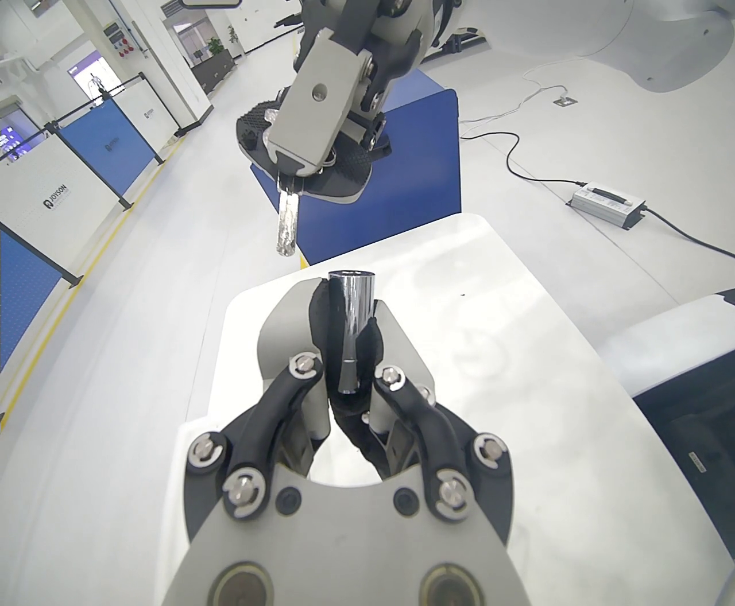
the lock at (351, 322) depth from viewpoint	11.0 centimeters
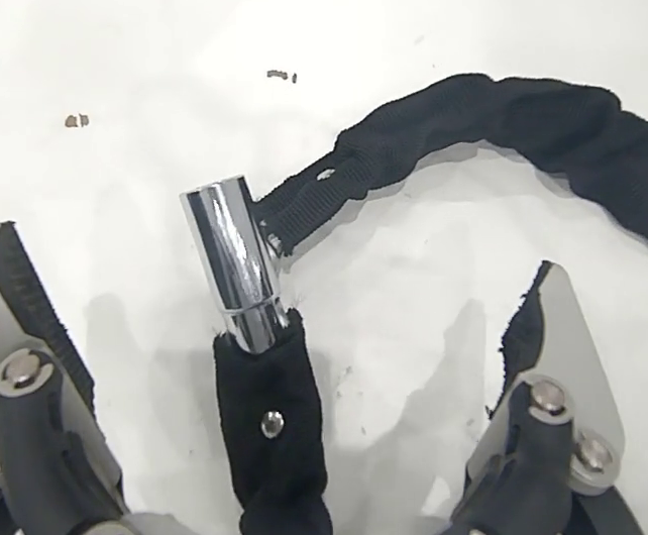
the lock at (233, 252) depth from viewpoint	12.5 centimeters
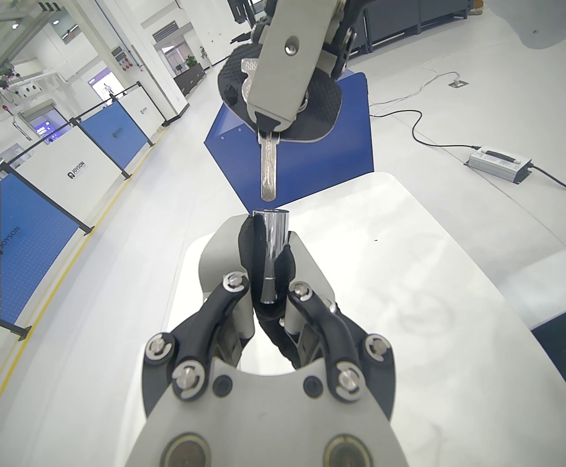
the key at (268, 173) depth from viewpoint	10.7 centimeters
